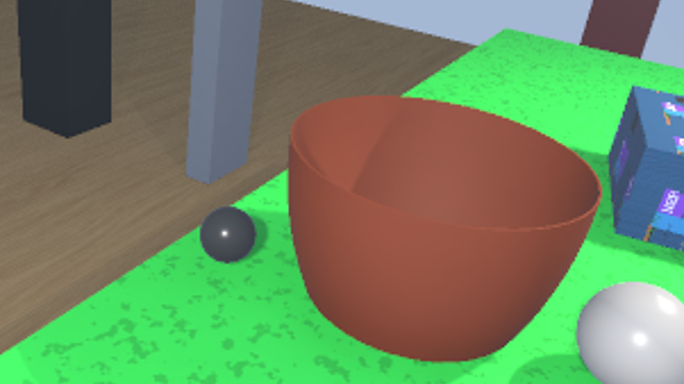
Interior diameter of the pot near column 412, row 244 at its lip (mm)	193
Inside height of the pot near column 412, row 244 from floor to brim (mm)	105
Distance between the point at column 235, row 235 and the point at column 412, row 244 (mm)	146
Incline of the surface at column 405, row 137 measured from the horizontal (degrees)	84
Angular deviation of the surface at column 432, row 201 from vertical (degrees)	17
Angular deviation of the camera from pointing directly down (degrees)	63
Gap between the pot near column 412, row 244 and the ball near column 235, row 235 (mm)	27
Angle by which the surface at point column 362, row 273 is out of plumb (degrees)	10
